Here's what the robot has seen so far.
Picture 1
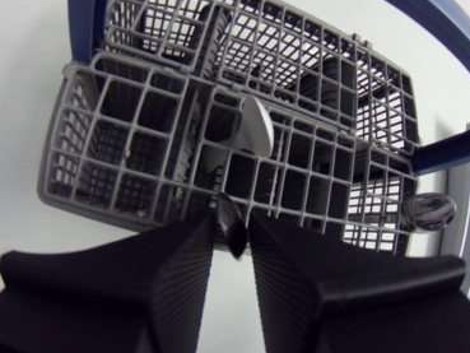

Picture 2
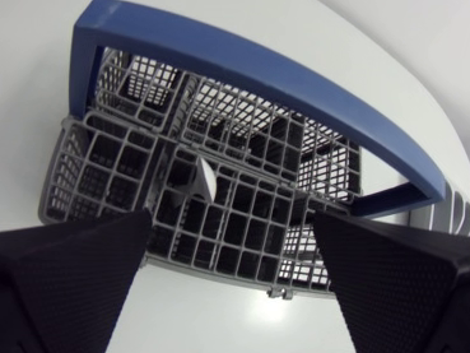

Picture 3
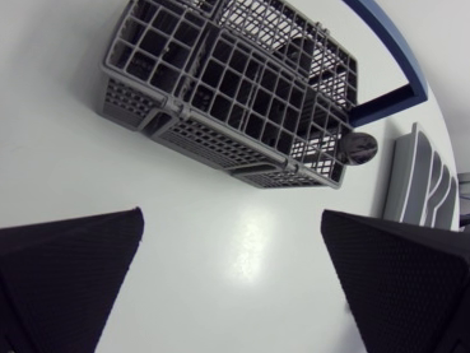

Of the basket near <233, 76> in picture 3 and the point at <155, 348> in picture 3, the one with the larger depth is the point at <155, 348> in picture 3.
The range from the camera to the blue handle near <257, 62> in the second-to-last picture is 8.9 centimetres.
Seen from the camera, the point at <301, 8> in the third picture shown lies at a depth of 41.0 centimetres.
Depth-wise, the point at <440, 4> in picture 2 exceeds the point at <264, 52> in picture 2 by 28.4 centimetres.
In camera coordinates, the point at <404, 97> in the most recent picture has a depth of 19.7 centimetres.
